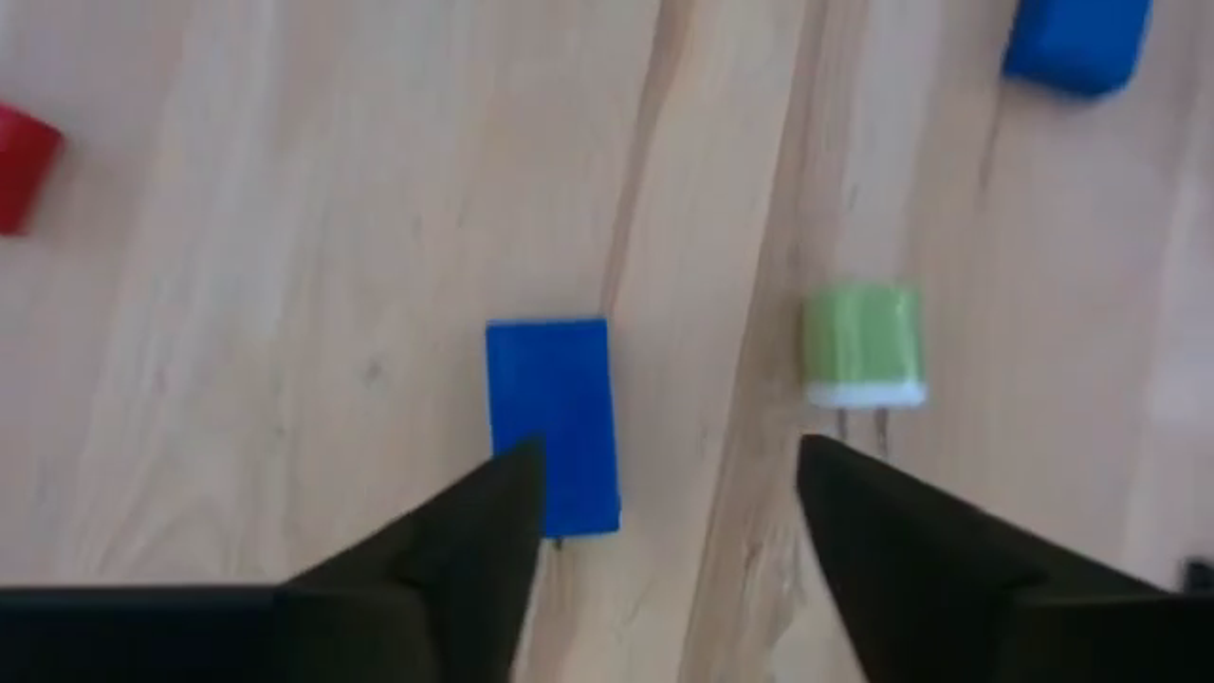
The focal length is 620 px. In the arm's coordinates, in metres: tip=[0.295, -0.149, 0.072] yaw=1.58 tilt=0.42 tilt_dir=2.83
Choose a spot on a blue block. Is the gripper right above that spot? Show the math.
Blue block: at (551, 369)
Where the gripper would land: (618, 427)
Error right in the picture ≈ -0.018 m
Error up in the picture ≈ 0.016 m
Picture right, in the arm's axes = (cos(yaw), sin(yaw)) = (cos(1.58), sin(1.58)) = (-0.009, 1.000)
Picture up, in the arm's axes = (-sin(yaw), cos(yaw)) = (-1.000, -0.009)
Move = error right · picture right + error up · picture up = -0.018 · (-0.009, 1.000) + 0.016 · (-1.000, -0.009) = (-0.016, -0.018) m
Target = tip + move = (0.295, -0.149) + (-0.016, -0.018) = (0.279, -0.167) m
Length of the move = √((-0.016)² + (-0.018)²) = 0.024 m
Lined up (within 0.02 m)? 0.024 ≥ 0.02, so no
